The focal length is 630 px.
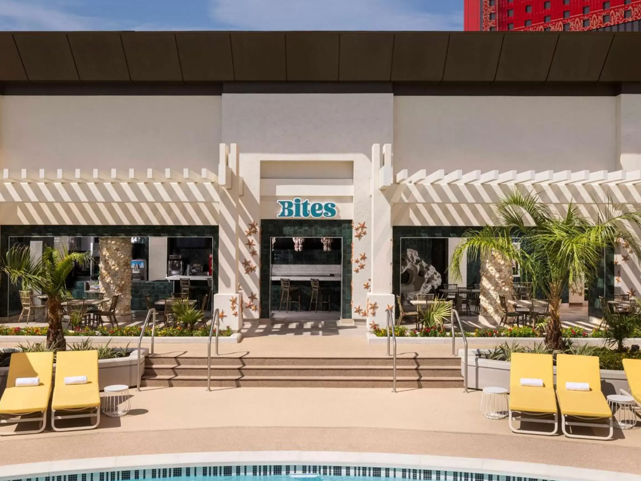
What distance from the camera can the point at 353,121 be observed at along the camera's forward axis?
18.1m

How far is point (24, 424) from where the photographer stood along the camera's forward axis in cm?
917

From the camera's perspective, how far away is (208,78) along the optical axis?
59.3 ft

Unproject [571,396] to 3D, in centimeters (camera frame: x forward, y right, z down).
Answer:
(914, 365, 227)

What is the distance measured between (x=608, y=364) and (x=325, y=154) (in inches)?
386

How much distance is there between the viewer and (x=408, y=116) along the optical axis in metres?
18.4

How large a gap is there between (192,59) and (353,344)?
30.9 ft

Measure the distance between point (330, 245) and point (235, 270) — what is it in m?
3.78

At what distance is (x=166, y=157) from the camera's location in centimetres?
1836

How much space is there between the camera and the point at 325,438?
8380 millimetres

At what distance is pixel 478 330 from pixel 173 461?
27.5ft

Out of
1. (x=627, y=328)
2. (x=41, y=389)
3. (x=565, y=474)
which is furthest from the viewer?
(x=627, y=328)

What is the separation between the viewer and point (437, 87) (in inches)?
725

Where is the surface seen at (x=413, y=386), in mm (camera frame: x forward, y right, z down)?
(11565, 1721, 2697)

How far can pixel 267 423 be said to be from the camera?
9142 millimetres

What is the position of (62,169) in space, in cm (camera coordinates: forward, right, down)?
(1814, -754, -208)

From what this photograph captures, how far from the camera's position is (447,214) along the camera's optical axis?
18112 mm

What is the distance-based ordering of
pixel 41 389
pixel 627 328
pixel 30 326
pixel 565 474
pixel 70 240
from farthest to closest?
pixel 70 240
pixel 30 326
pixel 627 328
pixel 41 389
pixel 565 474

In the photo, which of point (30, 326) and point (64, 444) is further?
point (30, 326)

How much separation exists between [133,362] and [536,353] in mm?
7060

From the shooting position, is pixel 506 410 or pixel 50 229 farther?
pixel 50 229

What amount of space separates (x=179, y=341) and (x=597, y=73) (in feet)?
45.5

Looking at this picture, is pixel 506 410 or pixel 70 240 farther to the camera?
pixel 70 240
